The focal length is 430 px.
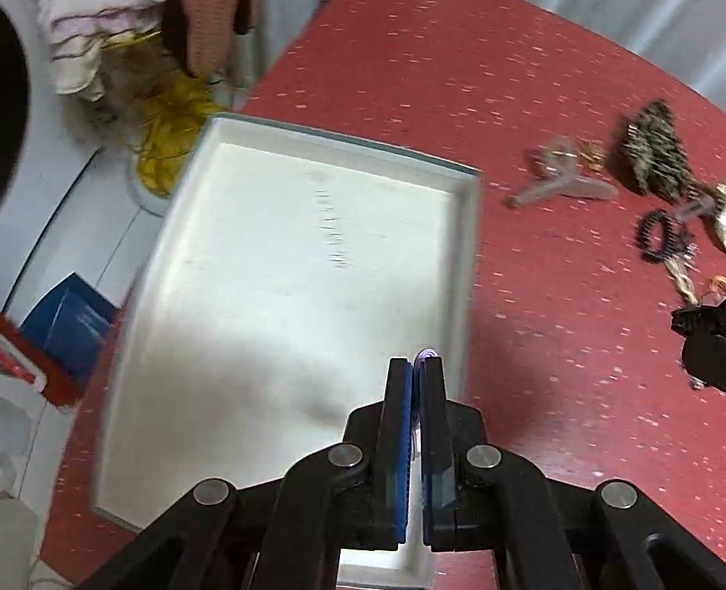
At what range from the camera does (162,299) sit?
0.917 feet

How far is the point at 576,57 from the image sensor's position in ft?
1.365

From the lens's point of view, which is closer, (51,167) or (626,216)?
(626,216)

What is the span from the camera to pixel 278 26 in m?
0.736

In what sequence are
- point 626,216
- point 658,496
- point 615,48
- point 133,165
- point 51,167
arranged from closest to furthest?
point 658,496 < point 626,216 < point 615,48 < point 51,167 < point 133,165

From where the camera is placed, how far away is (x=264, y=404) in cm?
26.6

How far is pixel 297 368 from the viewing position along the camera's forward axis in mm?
275

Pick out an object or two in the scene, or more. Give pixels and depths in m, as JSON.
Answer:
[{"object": "tray", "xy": [287, 285], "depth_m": 0.291}]

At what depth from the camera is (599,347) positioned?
0.302 meters

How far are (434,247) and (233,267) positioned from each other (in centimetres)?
14.5

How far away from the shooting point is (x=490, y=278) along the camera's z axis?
31.2cm

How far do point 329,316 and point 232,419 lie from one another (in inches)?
3.71

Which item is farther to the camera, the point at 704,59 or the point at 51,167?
the point at 51,167

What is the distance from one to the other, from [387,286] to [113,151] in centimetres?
98.7

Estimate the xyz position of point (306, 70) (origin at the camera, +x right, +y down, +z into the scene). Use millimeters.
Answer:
(-58, -206, 361)

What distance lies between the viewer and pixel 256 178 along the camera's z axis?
31.6cm

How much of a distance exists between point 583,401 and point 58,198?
1.089 m

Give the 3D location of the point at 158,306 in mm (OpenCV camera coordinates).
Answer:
(-143, 10, 276)
